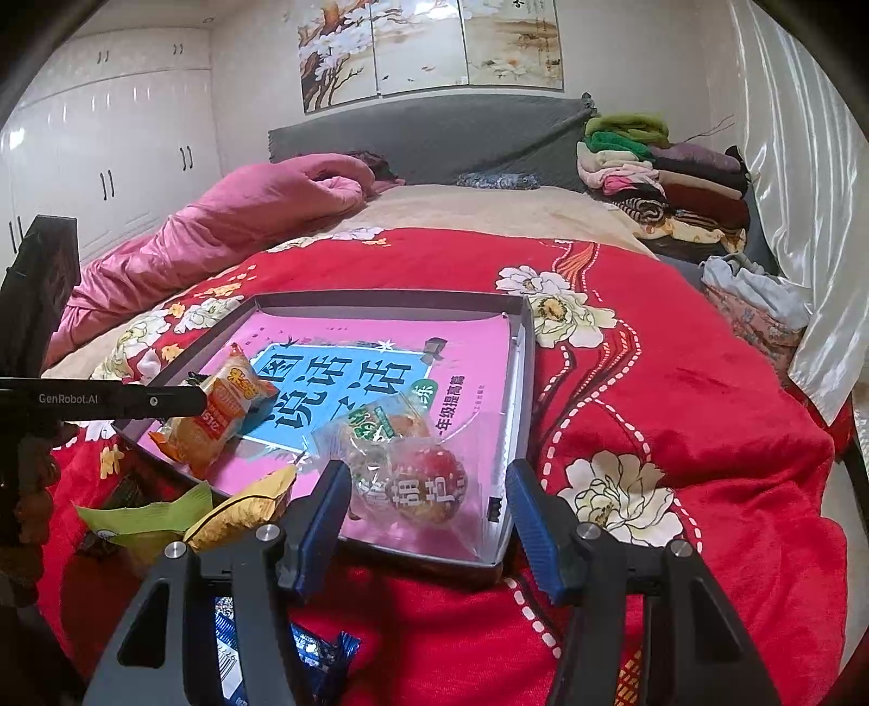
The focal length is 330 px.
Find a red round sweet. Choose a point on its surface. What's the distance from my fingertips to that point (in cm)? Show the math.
Where the fingertips would meet: at (433, 471), depth ≈ 12.9 cm
Red round sweet: at (427, 489), depth ≈ 11.1 cm
Forward = object depth - fingertip depth = 11.1 - 12.9 = -1.8 cm
Right of the fingertips ≈ -0.2 cm
Down from the fingertips ≈ 0.1 cm
Total distance = √(forward² + right² + down²) = √((-1.8)² + (-0.2)² + 0.1²) = 1.8 cm
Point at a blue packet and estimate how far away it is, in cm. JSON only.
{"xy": [345, 648], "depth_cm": 10.3}
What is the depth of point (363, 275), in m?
0.437
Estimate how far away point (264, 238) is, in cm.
73.7
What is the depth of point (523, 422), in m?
0.163
